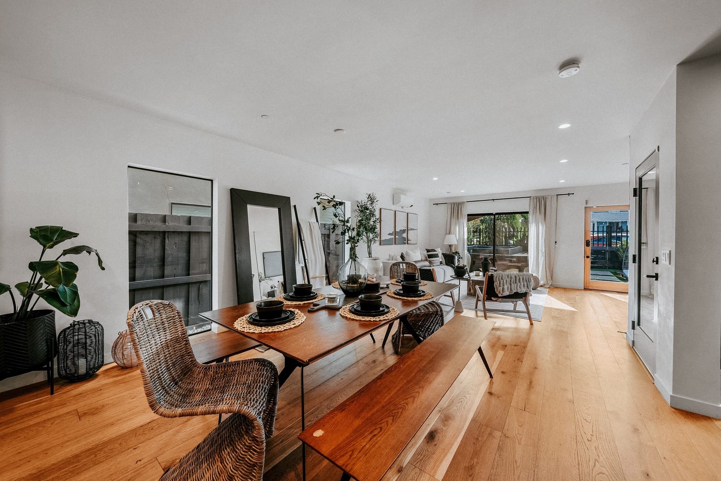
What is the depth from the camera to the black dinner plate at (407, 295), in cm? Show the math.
Opposite edges: (392, 292), (427, 294)
Physical span parallel to the image plane ≈ 26.3 cm
Span in the image = √((427 − 392)² + (294 − 292)²) = 35 px
Focal length ≈ 280 px
Distance from the camera = focal length × physical span ÷ span in the image = 280 × 26.3 ÷ 35 = 210.4 cm
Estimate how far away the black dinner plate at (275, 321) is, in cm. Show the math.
Opposite edges: (248, 320), (294, 315)
Physical span parallel to the image plane ≈ 25.1 cm
Span in the image = √((294 − 248)² + (320 − 315)²) = 46 px
Distance from the camera = focal length × physical span ÷ span in the image = 280 × 25.1 ÷ 46 = 152.8 cm
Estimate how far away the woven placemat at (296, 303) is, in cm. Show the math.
Opposite edges: (275, 299), (325, 296)
Physical span parallel to the image plane ≈ 35.5 cm
Span in the image = √((325 − 275)² + (299 − 296)²) = 50 px
Distance from the camera = focal length × physical span ÷ span in the image = 280 × 35.5 ÷ 50 = 198.8 cm
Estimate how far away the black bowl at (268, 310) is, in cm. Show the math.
Opposite edges: (256, 309), (283, 309)
Physical span parallel to the image plane ≈ 14.6 cm
Span in the image = 283 − 256 = 27 px
Distance from the camera = focal length × physical span ÷ span in the image = 280 × 14.6 ÷ 27 = 151.4 cm
